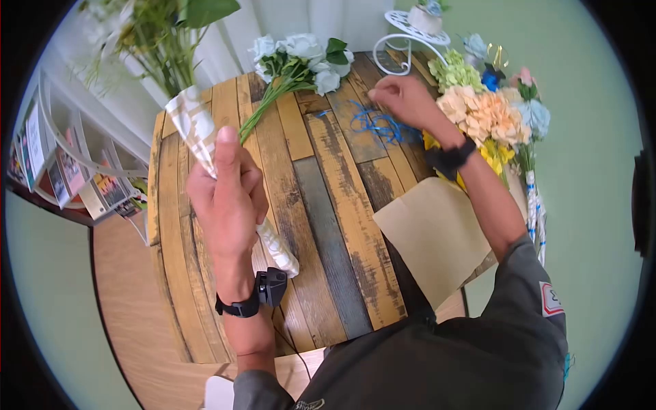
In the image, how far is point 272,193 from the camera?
0.453 metres

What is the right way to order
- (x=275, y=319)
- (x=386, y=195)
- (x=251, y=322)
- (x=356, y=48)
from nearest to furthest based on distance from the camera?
(x=251, y=322) < (x=275, y=319) < (x=386, y=195) < (x=356, y=48)

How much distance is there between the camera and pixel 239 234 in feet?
0.556

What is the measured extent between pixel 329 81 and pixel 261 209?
446 mm

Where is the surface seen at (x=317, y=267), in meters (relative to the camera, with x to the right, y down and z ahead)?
(-0.026, 0.128, 0.412)

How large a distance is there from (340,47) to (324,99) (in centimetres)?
16.1

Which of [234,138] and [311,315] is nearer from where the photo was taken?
[234,138]

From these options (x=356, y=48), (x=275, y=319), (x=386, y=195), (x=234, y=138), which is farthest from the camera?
(x=356, y=48)

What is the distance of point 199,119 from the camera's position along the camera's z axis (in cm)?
13.4

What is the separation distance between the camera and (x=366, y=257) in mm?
420

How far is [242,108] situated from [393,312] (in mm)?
653

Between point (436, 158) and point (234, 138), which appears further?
point (436, 158)

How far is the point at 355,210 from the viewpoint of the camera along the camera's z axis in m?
0.445

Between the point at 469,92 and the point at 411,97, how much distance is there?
216 mm

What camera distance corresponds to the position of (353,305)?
0.391m

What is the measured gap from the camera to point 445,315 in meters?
0.950

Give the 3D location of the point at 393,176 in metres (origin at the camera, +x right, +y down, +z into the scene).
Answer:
(0.148, -0.064, 0.471)

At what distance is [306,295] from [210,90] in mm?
701

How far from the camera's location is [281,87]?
0.480 m

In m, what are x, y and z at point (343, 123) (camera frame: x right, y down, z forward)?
(0.034, -0.207, 0.514)

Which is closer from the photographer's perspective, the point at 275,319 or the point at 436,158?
the point at 436,158

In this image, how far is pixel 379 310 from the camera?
15.31 inches

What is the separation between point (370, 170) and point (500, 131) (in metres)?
0.333
